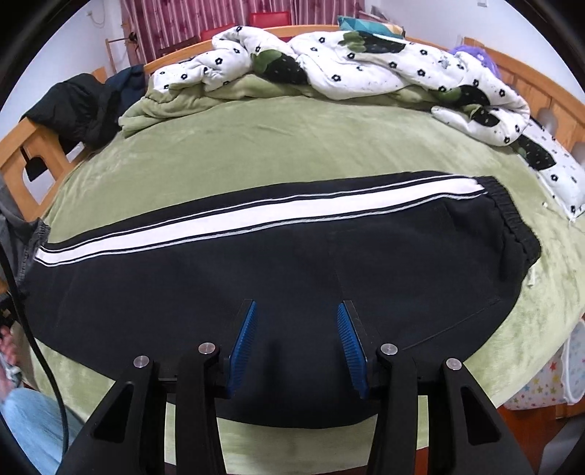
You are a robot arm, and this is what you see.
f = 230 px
Question: I need to know: is the spot at pixel <416, 319> over 40 cm from the camera? True or false?
Answer: false

Question: what is distance of the spot at pixel <161, 167> to the camera
A rough figure will do.
Answer: 41 cm

Question: Along the viewing direction, how far away is the spot at pixel <177, 211>? A rough figure will do.
Answer: 30 cm

Question: How far off is the spot at pixel <426, 215> from whoever took this picture? A rough figure will do.
Answer: 25 cm

Question: Can you see whether the spot at pixel <304, 186> or the spot at pixel <153, 333> is farther from the camera?
Answer: the spot at pixel <304, 186>

